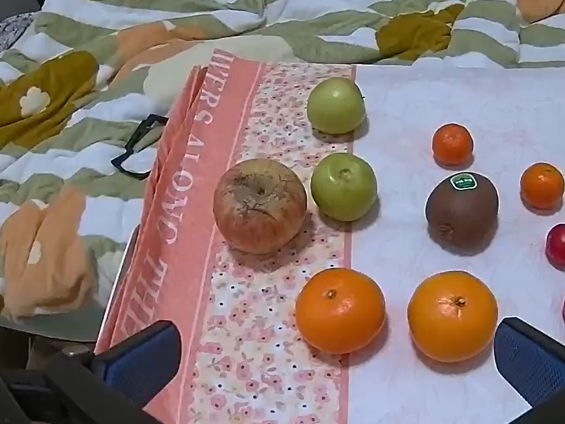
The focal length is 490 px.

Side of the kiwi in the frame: right.
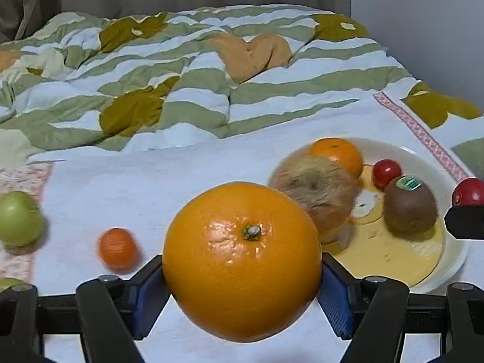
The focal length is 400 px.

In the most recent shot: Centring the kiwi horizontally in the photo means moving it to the left.
